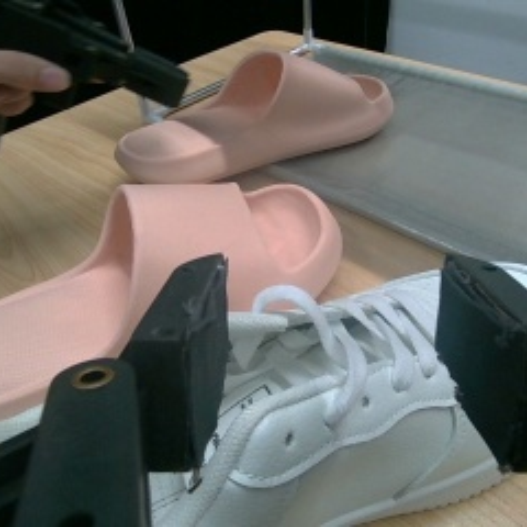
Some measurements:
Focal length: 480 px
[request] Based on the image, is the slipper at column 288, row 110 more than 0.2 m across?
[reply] nope
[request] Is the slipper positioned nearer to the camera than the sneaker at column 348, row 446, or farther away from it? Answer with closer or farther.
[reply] farther
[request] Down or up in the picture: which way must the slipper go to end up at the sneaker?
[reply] down
